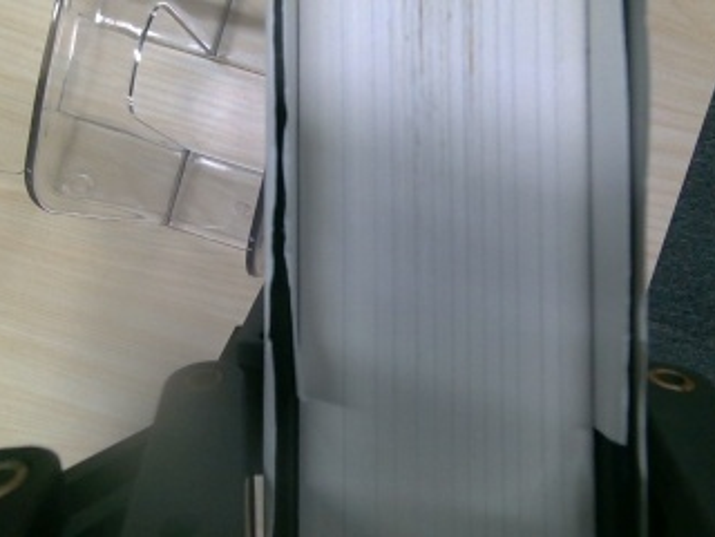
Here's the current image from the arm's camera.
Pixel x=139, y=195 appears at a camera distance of 289 mm.
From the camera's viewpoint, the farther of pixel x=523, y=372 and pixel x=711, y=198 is pixel x=711, y=198.
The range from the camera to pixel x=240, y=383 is 74 mm.
